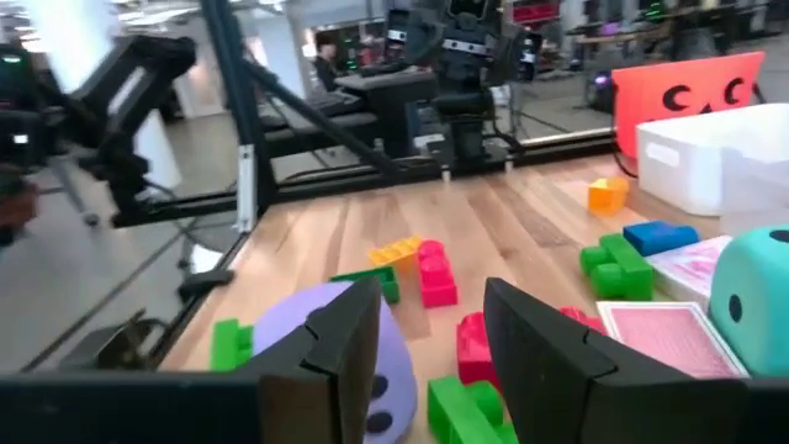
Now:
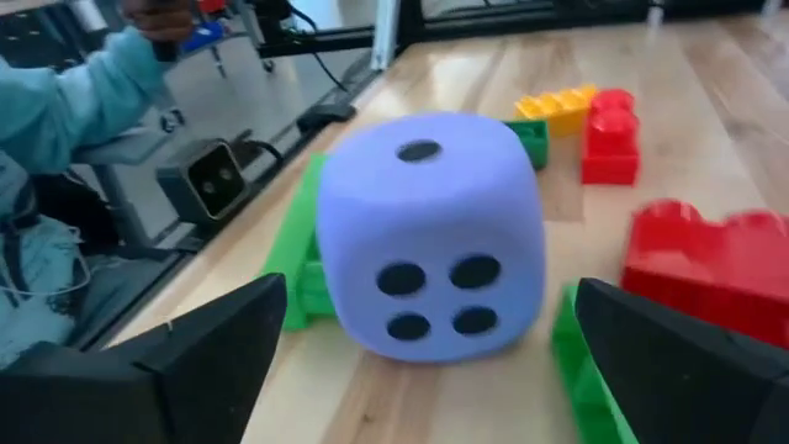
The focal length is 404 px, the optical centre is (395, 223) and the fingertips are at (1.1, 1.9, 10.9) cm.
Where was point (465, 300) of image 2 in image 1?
[369, 409]
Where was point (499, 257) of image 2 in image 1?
[386, 374]
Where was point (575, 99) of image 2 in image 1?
[407, 247]
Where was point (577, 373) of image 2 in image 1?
[448, 440]
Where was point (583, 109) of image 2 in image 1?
[414, 253]
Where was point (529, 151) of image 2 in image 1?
[385, 292]
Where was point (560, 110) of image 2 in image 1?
[400, 257]
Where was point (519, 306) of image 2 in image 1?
[404, 405]
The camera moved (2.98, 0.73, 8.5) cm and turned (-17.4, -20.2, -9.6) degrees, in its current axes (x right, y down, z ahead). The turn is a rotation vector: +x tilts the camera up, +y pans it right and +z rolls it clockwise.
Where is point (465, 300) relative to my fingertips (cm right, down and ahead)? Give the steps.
In image 1: (369, 409)
Lens distortion: small
Corrected for the turn = (369, 409) rotated by (17.4, 20.2, 9.6) degrees = (492, 283)
Shift in x = 492 - 465 = 27 px
Pixels from centre = 492 - 395 = 97 px
Depth = (focal length * move right - pixels from centre * move ahead) / shift = (404 * 2.98 - 97 * 8.5) / 27 = (1203.92 - 824.5) / 27 = 379.42 / 27 = 14.1 cm
Right of the camera = (x - centre x) * depth / focal length = (465 - 395) * 14.1 / 404 = 2.4 cm
Down from the camera = (y - centre y) * depth / focal length = (300 - 223) * 14.1 / 404 = 2.7 cm
From the fingertips = (right, down, depth) - fingertips = (2.4, 2.7, 14.1) - (1.1, 1.9, 10.9) = (1.3, 0.8, 3.2) cm
If I closed now, would that point be between the fingertips? no
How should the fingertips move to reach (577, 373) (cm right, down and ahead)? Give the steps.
In image 1: (448, 440)
Lens distortion: small
Corrected for the turn = (448, 440) rotated by (17.4, 20.2, 9.6) degrees = (563, 330)
Shift in y = 330 - 373 = -43 px
Pixels from centre = 330 - 223 = 107 px
Depth = (focal length * move down - pixels from centre * move ahead) / shift = (404 * 0.73 - 107 * 8.5) / (-43) = (294.92 - 909.5) / (-43) = -614.58 / (-43) = 14.3 cm
Right of the camera = (x - centre x) * depth / focal length = (577 - 395) * 14.3 / 404 = 6.4 cm
Down from the camera = (y - centre y) * depth / focal length = (373 - 223) * 14.3 / 404 = 5.3 cm
From the fingertips = (right, down, depth) - fingertips = (6.4, 5.3, 14.3) - (1.1, 1.9, 10.9) = (5.3, 3.4, 3.4) cm
If I closed now, would that point be between the fingertips? no
